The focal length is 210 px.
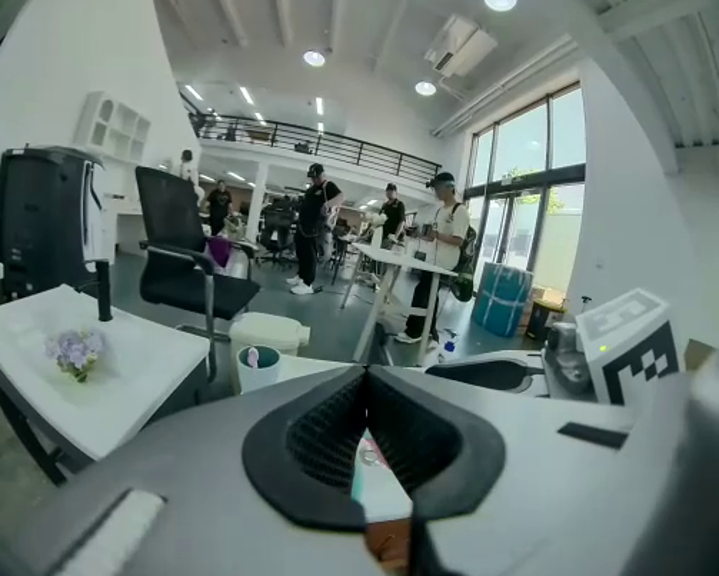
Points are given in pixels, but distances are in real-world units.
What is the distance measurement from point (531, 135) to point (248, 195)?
23.110ft

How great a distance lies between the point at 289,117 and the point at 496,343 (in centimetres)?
660.1

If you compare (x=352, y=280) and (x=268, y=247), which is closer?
(x=352, y=280)

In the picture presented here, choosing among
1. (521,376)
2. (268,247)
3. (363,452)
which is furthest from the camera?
(268,247)

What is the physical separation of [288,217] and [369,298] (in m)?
1.661

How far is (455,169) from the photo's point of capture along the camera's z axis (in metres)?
4.725

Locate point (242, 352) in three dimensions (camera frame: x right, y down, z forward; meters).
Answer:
(-0.216, 0.123, 0.370)

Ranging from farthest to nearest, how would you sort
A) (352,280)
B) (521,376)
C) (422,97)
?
1. (422,97)
2. (352,280)
3. (521,376)

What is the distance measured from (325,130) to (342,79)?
1.455 m

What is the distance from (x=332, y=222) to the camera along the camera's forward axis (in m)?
2.431

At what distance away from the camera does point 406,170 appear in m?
5.198

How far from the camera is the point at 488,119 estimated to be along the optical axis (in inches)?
141.90

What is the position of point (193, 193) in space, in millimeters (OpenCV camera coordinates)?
(-988, -532, 1010)

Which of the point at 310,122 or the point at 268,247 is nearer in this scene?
the point at 268,247

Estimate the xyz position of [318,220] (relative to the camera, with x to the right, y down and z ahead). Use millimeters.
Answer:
(-458, -733, 2257)

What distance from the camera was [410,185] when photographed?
202.73 inches

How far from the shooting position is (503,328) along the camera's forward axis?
2.443 metres

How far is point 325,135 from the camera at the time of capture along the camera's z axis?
4.707m

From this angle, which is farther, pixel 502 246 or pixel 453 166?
pixel 453 166

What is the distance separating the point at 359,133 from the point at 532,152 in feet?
13.407

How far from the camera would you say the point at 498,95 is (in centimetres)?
296.3

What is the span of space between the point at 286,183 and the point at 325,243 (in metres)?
3.828

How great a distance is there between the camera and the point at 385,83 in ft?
13.540
